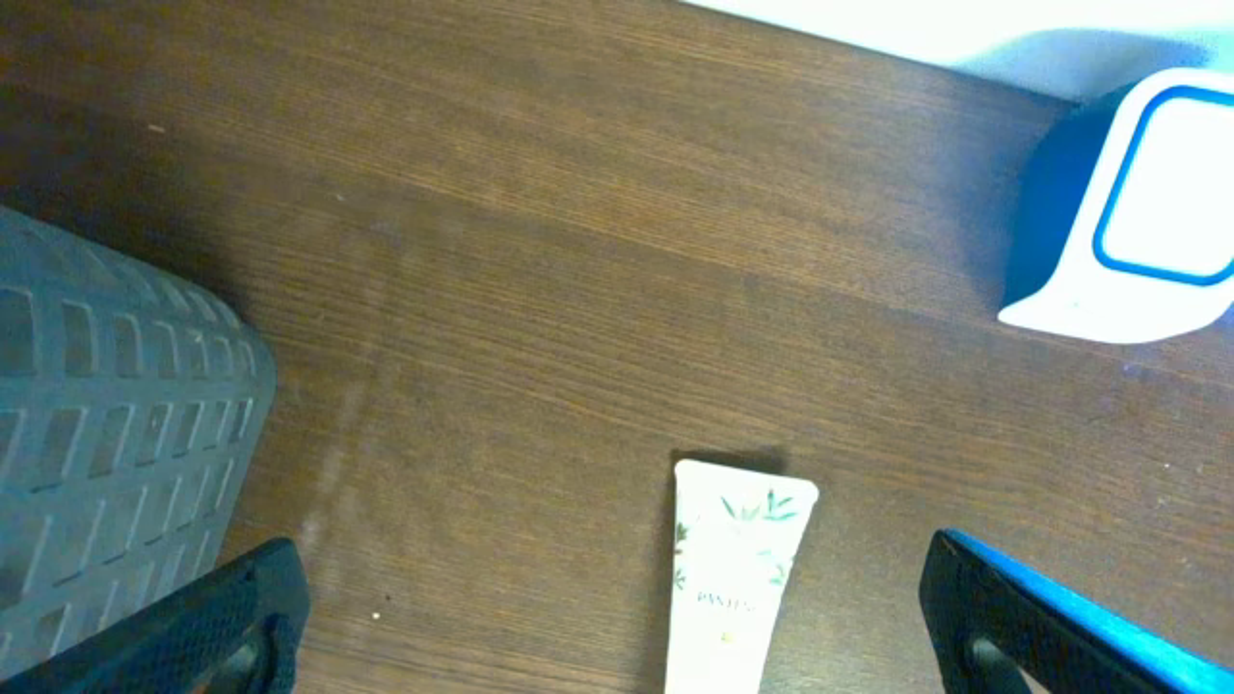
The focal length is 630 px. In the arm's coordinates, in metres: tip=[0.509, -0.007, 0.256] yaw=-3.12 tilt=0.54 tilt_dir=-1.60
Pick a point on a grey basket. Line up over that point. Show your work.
Grey basket: at (135, 365)
Where the gripper would land: (602, 447)
Offset right in the picture ≈ -0.163 m
Offset up in the picture ≈ 0.036 m
Picture right, in the arm's axes = (cos(yaw), sin(yaw)) = (cos(-3.12), sin(-3.12)) = (-1.000, -0.022)
Picture up, in the arm's axes = (-sin(yaw), cos(yaw)) = (0.022, -1.000)
Move = offset right × picture right + offset up × picture up = -0.163 × (-1.000, -0.022) + 0.036 × (0.022, -1.000) = (0.164, -0.032) m
Target = tip + move = (0.509, -0.007) + (0.164, -0.032) = (0.673, -0.039) m
Length of the move = √(0.164² + (-0.032)²) = 0.167 m
Lined up already (within 0.02 m)? 0.167 ≥ 0.02, so no
